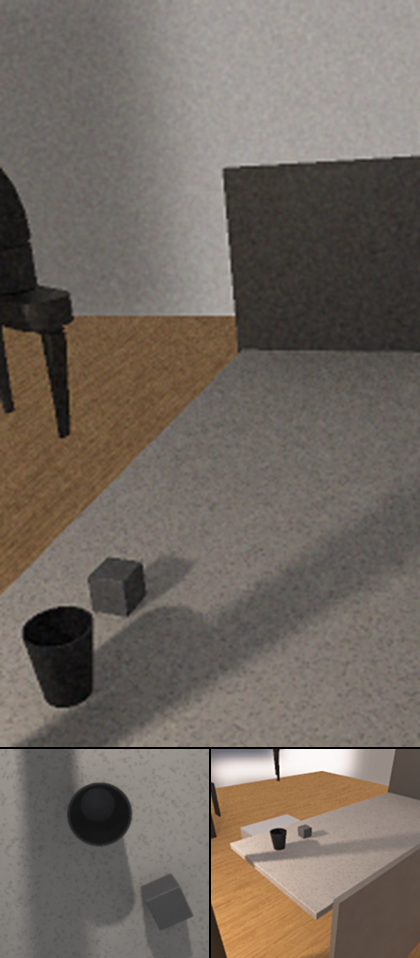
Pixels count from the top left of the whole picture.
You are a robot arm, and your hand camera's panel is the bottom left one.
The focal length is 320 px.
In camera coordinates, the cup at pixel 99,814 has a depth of 464 mm.
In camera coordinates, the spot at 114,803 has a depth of 459 mm.
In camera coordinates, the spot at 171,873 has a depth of 500 mm.
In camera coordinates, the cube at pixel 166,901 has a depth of 458 mm.
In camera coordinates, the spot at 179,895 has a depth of 455 mm.
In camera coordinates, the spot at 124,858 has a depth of 490 mm.
